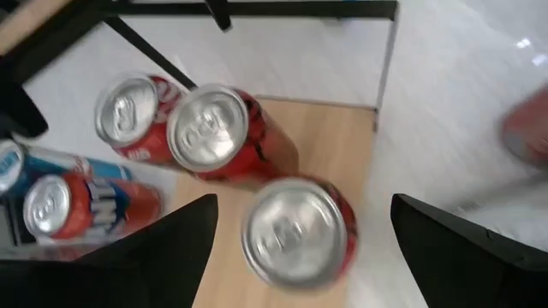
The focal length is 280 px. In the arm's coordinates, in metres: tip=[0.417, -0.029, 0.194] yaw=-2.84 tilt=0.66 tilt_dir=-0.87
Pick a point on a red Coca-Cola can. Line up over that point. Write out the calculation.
Red Coca-Cola can: at (139, 98)
Going straight down, the gripper lands at: (315, 210)
Gap right in the image ≈ -0.115 m
Gap up in the image ≈ 0.078 m
Image right, in the arm's axes = (cos(yaw), sin(yaw)) = (cos(-2.84), sin(-2.84)) = (-0.955, -0.297)
Image up, in the arm's axes = (-sin(yaw), cos(yaw)) = (0.297, -0.955)
Move = gap right · image right + gap up · image up = -0.115 · (-0.955, -0.297) + 0.078 · (0.297, -0.955) = (0.133, -0.040) m
Target = tip + move = (0.417, -0.029) + (0.133, -0.040) = (0.550, -0.069) m
Length of the move = √(0.133² + (-0.040)²) = 0.139 m
Lined up before moving (within 0.02 m)? 0.139 ≥ 0.02, so no
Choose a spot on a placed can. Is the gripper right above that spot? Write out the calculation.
Placed can: at (300, 230)
Going straight down, the gripper lands at: (315, 210)
Gap right in the image ≈ -0.007 m
Gap up in the image ≈ -0.009 m
Image right, in the arm's axes = (cos(yaw), sin(yaw)) = (cos(-2.84), sin(-2.84)) = (-0.955, -0.297)
Image up, in the arm's axes = (-sin(yaw), cos(yaw)) = (0.297, -0.955)
Move = gap right · image right + gap up · image up = -0.007 · (-0.955, -0.297) + (-0.009) · (0.297, -0.955) = (0.004, 0.011) m
Target = tip + move = (0.417, -0.029) + (0.004, 0.011) = (0.421, -0.018) m
Length of the move = √(0.004² + 0.011²) = 0.012 m
Lined up (within 0.02 m)? 0.012 < 0.02, so yes
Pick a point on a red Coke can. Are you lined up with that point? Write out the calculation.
Red Coke can: at (526, 121)
Going straight down, the gripper lands at: (315, 210)
Gap right in the image ≈ 0.157 m
Gap up in the image ≈ 0.075 m
Image right, in the arm's axes = (cos(yaw), sin(yaw)) = (cos(-2.84), sin(-2.84)) = (-0.955, -0.297)
Image up, in the arm's axes = (-sin(yaw), cos(yaw)) = (0.297, -0.955)
Move = gap right · image right + gap up · image up = 0.157 · (-0.955, -0.297) + 0.075 · (0.297, -0.955) = (-0.128, -0.118) m
Target = tip + move = (0.417, -0.029) + (-0.128, -0.118) = (0.289, -0.147) m
Length of the move = √((-0.128)² + (-0.118)²) = 0.174 m
Lined up (within 0.02 m)? 0.174 ≥ 0.02, so no
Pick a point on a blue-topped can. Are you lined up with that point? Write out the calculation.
Blue-topped can: at (27, 162)
Going straight down, the gripper lands at: (315, 210)
Gap right in the image ≈ -0.276 m
Gap up in the image ≈ 0.053 m
Image right, in the arm's axes = (cos(yaw), sin(yaw)) = (cos(-2.84), sin(-2.84)) = (-0.955, -0.297)
Image up, in the arm's axes = (-sin(yaw), cos(yaw)) = (0.297, -0.955)
Move = gap right · image right + gap up · image up = -0.276 · (-0.955, -0.297) + 0.053 · (0.297, -0.955) = (0.279, 0.031) m
Target = tip + move = (0.417, -0.029) + (0.279, 0.031) = (0.696, 0.002) m
Length of the move = √(0.279² + 0.031²) = 0.281 m
Lined up (within 0.02 m)? 0.281 ≥ 0.02, so no
